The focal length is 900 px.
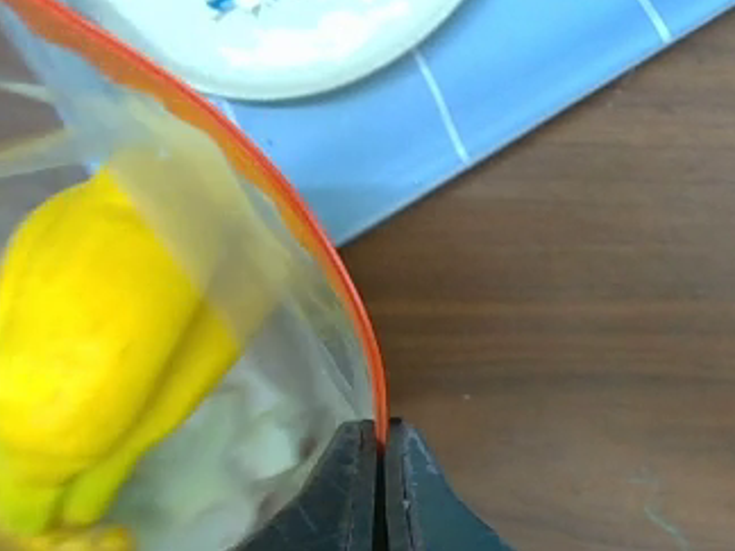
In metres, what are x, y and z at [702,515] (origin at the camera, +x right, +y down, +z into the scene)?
(0.126, 0.091, 0.327)

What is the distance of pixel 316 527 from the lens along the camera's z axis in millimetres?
95

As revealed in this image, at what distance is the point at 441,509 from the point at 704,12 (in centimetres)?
26.3

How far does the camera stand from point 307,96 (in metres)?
0.369

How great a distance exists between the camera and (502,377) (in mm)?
351

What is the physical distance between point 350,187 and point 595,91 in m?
0.101

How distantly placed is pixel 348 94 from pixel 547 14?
8.3 cm

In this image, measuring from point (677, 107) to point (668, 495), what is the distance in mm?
145

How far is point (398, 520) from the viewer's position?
0.098 metres

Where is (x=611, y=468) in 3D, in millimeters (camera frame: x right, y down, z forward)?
(94, 74, 338)

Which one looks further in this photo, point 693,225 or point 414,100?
point 414,100

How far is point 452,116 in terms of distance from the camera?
34.6 centimetres

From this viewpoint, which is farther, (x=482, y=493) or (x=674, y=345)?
(x=482, y=493)

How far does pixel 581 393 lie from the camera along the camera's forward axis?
34.1 centimetres

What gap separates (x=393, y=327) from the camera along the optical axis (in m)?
0.365

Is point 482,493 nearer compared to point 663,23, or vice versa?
point 663,23

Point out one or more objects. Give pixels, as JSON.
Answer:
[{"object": "yellow banana", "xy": [89, 343]}, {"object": "zipper", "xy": [214, 139]}]

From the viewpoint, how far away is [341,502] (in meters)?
0.103
